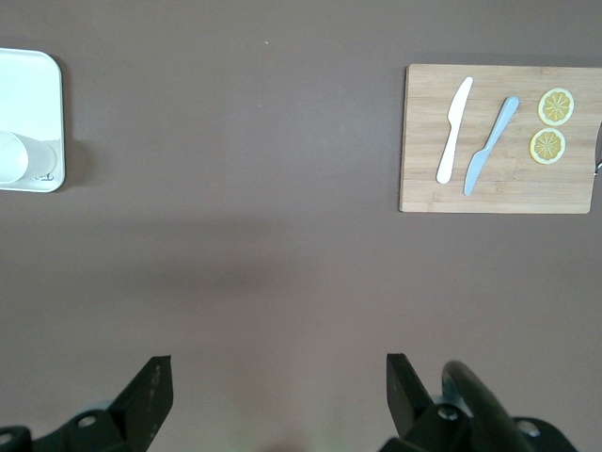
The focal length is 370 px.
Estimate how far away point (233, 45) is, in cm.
58.0
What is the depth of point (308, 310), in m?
0.654
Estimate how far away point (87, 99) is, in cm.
58.6
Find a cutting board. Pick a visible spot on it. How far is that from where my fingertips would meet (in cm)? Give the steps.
Where the fingertips would meet: at (279, 360), depth ≈ 16.4 cm
Cutting board: at (498, 188), depth ≈ 62.1 cm
Ahead = object depth − fingertip depth = 62.1 − 16.4 = 45.7 cm
Right of the fingertips ≈ 34.5 cm
Down from the fingertips ≈ -12.6 cm
Distance = √(ahead² + right² + down²) = √(45.7² + 34.5² + (-12.6)²) = 58.6 cm
